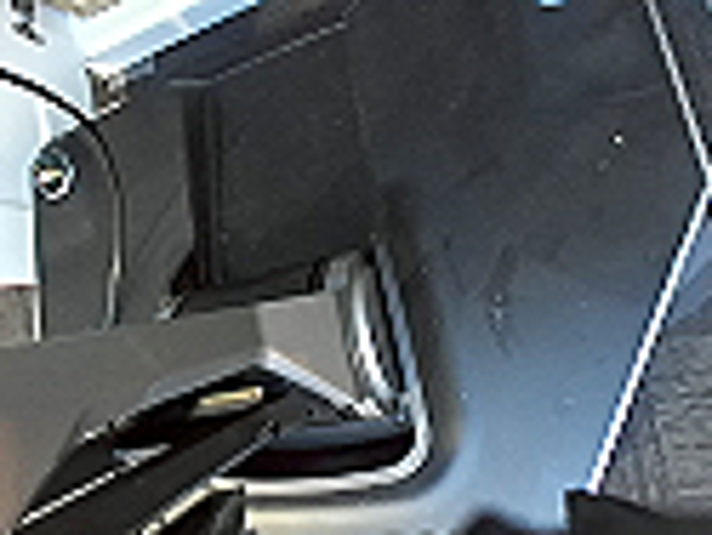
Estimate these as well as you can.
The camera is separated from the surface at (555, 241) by 39cm.
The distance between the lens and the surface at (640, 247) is 37cm.
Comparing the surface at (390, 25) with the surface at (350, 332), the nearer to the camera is the surface at (350, 332).
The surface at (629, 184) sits 37cm from the camera.
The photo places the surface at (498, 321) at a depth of 39cm.
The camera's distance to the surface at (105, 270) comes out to 53cm.
